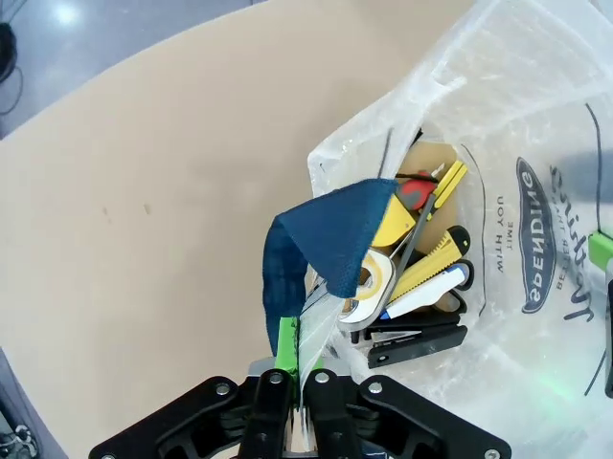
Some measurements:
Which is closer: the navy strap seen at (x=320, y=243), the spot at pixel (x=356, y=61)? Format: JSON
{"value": "navy strap seen at (x=320, y=243)"}
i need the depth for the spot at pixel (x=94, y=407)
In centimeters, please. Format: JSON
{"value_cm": 39.9}
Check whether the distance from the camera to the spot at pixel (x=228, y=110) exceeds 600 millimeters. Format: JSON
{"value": false}
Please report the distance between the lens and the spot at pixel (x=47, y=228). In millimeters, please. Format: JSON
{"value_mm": 361}
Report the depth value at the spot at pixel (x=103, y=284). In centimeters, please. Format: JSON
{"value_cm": 38.0}
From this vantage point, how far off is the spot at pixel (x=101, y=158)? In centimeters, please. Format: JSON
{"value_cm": 35.6}
